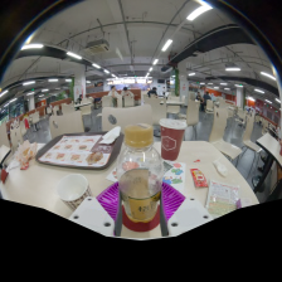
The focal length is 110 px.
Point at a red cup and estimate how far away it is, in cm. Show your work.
Position in the image: (173, 136)
Edge pixels: (161, 139), (181, 139)
Size in the image = 181 - 161 = 20 px
Actual size ≈ 6.3 cm
Distance = focal length * actual size / size in the image = 110 * 6.3 / 20 = 34.6 cm
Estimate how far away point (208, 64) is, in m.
4.35
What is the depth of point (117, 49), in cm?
263.8
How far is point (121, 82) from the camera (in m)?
6.96
